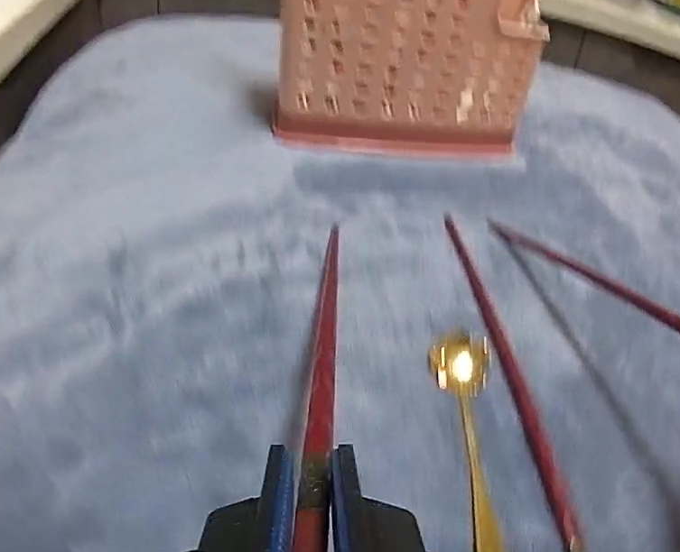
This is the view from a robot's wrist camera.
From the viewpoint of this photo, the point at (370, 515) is 9.1 centimetres away.
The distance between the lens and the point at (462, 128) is 39.2 centimetres.
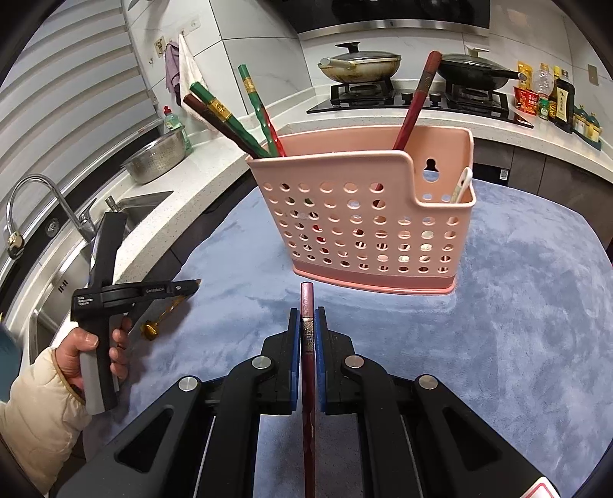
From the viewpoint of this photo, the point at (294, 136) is 21.1 centimetres away.
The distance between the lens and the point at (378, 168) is 14.1 centimetres.
